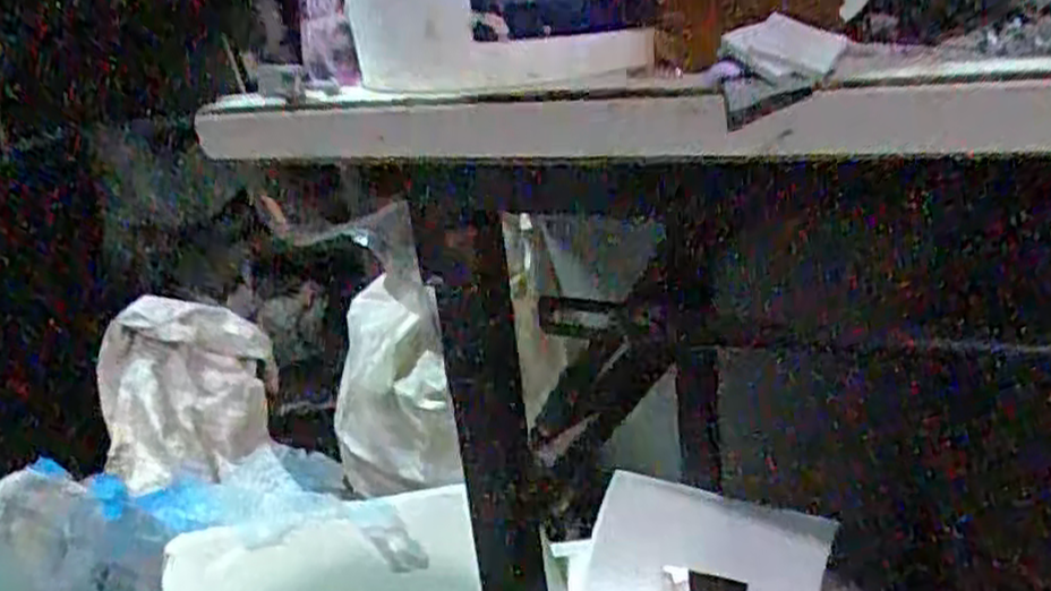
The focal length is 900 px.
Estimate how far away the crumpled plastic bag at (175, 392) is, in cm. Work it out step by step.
Endpoints: (150, 294), (150, 490)
True size ≈ 24.8 cm
Size in pixels = 490 - 294 = 196 px
Depth = focal length · true size / size in pixels = 900 · 24.8 / 196 = 113.9 cm
